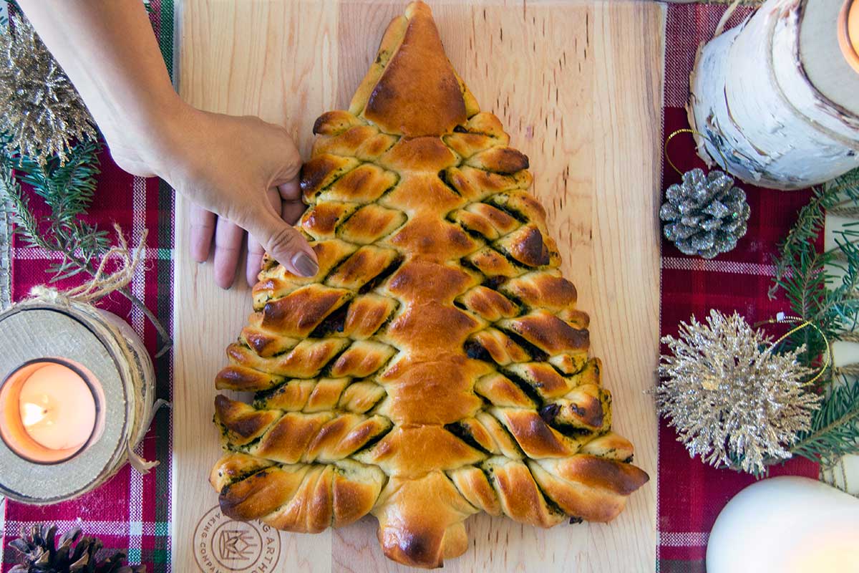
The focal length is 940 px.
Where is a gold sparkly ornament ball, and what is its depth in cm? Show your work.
Location: (733, 392)
Opposite edges: (667, 336), (791, 455)
Size in the image = sqrt((791 - 667)^2 + (455 - 336)^2) = 172 px
True size: about 10.9 cm
Depth = focal length * true size / size in the image = 940 * 10.9 / 172 = 59.6 cm
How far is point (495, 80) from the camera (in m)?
0.645
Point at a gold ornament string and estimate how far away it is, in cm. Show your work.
Location: (795, 330)
Opposite edges: (776, 316), (829, 365)
Size in the image = sqrt((829 - 776)^2 + (365 - 316)^2) = 72 px
True size: about 4.9 cm
Depth = focal length * true size / size in the image = 940 * 4.9 / 72 = 64.0 cm
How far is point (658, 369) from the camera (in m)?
0.638
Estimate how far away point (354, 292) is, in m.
0.590
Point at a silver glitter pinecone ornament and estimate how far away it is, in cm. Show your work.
Location: (704, 213)
Opposite edges: (673, 242), (734, 186)
Size in the image = sqrt((734 - 673)^2 + (242 - 186)^2) = 83 px
True size: about 5.4 cm
Depth = focal length * true size / size in the image = 940 * 5.4 / 83 = 61.2 cm
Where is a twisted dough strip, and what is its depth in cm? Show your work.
Location: (296, 492)
Opposite edges: (212, 485), (377, 496)
Size in the image = sqrt((377 - 212)^2 + (496 - 485)^2) = 165 px
True size: about 10.2 cm
Depth = focal length * true size / size in the image = 940 * 10.2 / 165 = 58.1 cm
